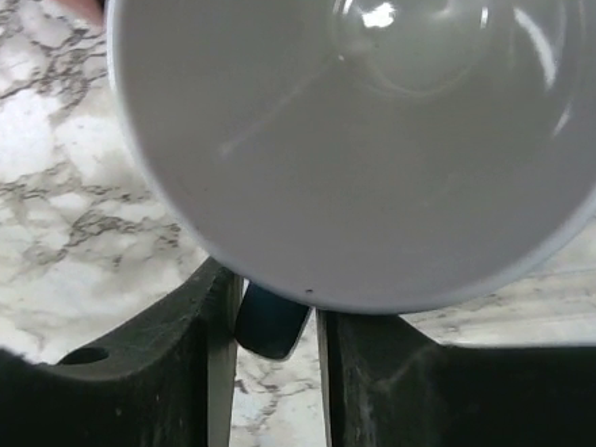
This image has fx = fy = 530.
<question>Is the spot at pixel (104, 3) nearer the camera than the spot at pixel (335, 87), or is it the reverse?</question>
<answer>the spot at pixel (104, 3)</answer>
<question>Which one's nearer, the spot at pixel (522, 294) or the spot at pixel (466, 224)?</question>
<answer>the spot at pixel (466, 224)</answer>
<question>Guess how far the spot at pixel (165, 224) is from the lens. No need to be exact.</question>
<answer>roughly 236 millimetres</answer>
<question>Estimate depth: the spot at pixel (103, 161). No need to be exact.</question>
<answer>roughly 231 millimetres</answer>
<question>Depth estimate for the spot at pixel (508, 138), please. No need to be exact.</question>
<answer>roughly 102 millimetres</answer>
